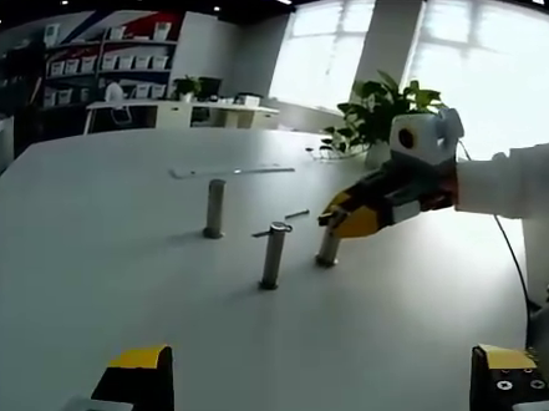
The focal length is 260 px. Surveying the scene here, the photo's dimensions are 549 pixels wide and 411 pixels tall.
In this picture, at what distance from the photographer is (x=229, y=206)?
387 millimetres

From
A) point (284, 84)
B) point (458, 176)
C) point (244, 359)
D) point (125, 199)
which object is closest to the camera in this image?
point (244, 359)

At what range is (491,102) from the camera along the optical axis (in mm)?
1651

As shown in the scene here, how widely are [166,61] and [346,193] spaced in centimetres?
557.5

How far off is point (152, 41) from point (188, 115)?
294.5 cm

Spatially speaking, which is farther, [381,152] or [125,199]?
[381,152]

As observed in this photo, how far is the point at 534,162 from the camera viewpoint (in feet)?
0.632

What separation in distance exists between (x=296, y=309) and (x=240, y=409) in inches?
4.19

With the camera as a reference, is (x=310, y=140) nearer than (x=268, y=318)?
No

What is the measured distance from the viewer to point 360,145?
0.812m

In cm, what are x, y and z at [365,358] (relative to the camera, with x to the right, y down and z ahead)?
(6.8, 11.8, 17.1)

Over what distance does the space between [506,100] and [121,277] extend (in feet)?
8.905

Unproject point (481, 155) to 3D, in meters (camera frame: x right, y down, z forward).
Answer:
(1.811, -0.520, 1.809)

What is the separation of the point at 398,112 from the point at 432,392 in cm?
85.6

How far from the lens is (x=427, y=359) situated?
0.168 m

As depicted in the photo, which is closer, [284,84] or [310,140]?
[310,140]

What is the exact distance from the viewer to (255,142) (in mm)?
892

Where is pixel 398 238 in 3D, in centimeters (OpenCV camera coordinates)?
(19.6, 5.0, 38.3)

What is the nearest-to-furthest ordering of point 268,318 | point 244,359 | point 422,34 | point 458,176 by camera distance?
1. point 244,359
2. point 268,318
3. point 458,176
4. point 422,34

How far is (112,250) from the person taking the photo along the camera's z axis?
0.242m

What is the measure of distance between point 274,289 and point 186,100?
136.65 inches

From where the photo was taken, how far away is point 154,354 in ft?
0.295

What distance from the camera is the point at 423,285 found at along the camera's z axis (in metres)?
0.271
